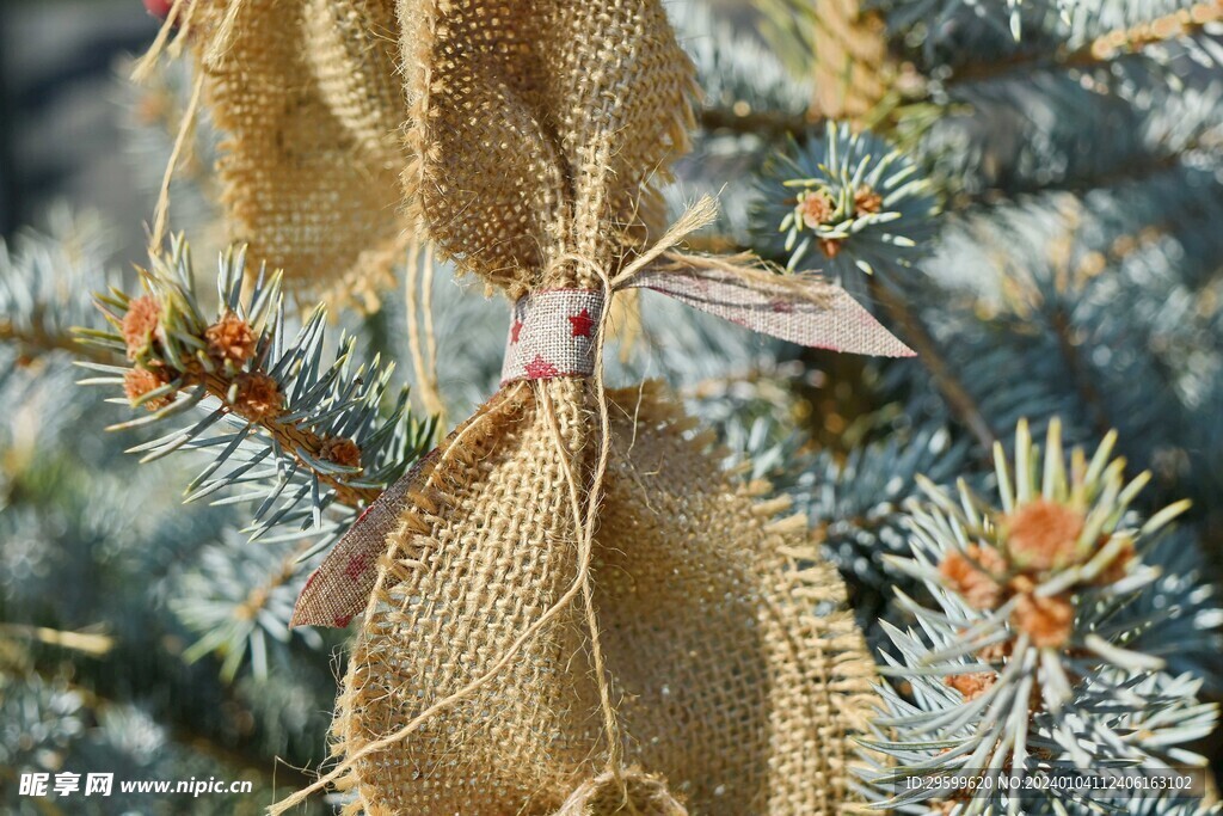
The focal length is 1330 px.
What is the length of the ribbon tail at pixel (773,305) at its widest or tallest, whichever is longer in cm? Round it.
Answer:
It measures roughly 5 centimetres.
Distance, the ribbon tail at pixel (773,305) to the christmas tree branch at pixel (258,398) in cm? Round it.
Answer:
It comes to 9 centimetres.
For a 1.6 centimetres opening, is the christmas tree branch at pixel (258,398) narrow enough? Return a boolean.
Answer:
false
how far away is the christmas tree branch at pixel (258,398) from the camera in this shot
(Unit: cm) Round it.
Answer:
21 centimetres or so.
